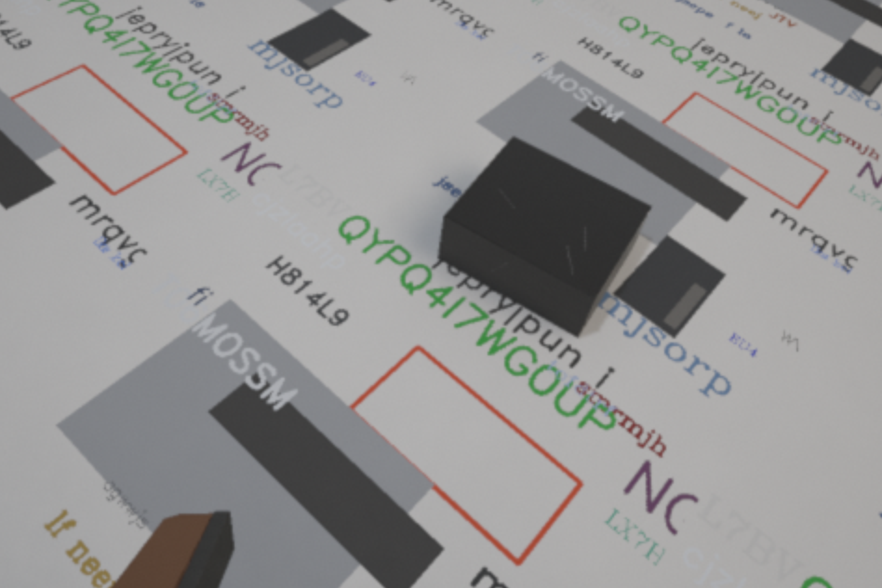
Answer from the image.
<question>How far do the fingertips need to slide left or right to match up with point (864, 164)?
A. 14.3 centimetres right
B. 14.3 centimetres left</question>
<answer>A. 14.3 centimetres right</answer>
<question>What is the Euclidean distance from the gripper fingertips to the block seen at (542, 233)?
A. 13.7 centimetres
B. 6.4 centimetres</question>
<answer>A. 13.7 centimetres</answer>
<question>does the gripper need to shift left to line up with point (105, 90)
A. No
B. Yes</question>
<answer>B. Yes</answer>
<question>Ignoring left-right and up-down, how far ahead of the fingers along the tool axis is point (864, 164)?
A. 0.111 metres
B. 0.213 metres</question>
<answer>B. 0.213 metres</answer>
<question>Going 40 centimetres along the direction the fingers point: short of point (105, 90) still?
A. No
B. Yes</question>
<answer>A. No</answer>
